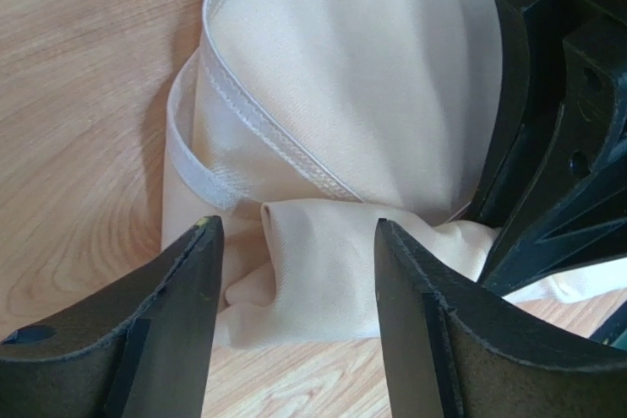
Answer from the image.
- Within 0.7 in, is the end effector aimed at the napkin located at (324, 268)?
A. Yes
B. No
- B. No
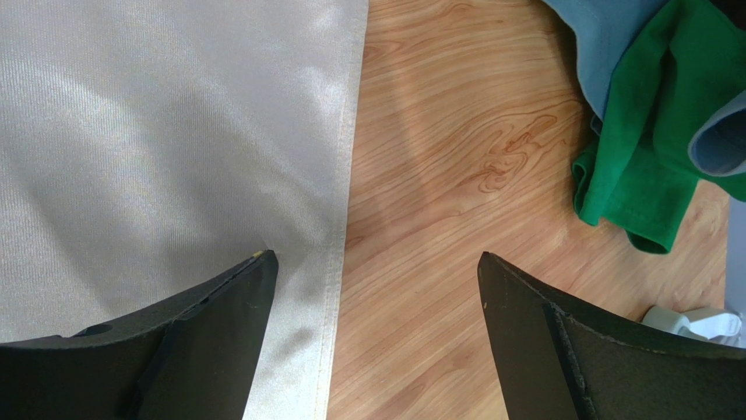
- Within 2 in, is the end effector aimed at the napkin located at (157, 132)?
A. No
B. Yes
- A. No
